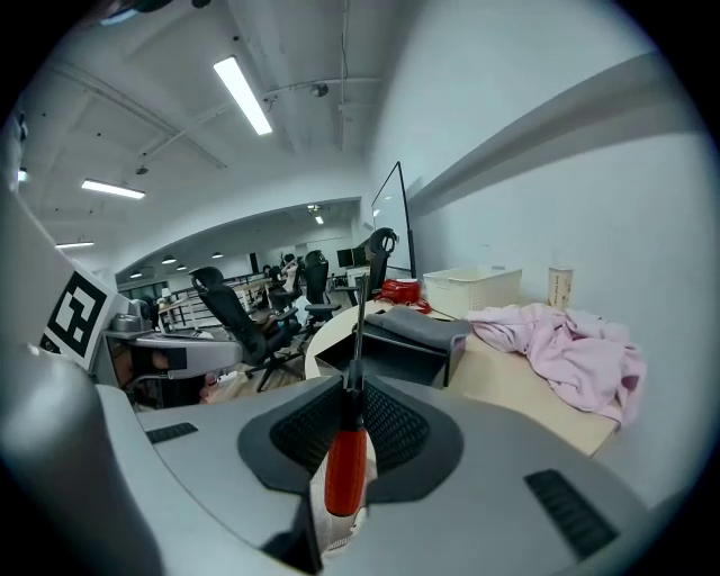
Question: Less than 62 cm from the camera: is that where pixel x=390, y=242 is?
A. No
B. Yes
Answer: A. No

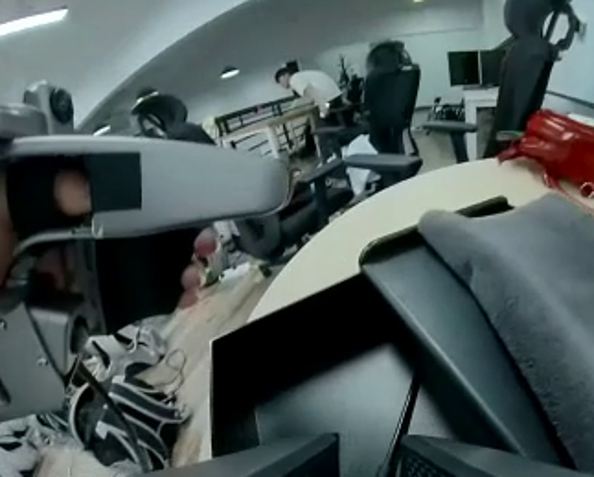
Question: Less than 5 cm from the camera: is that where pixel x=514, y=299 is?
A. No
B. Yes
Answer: A. No

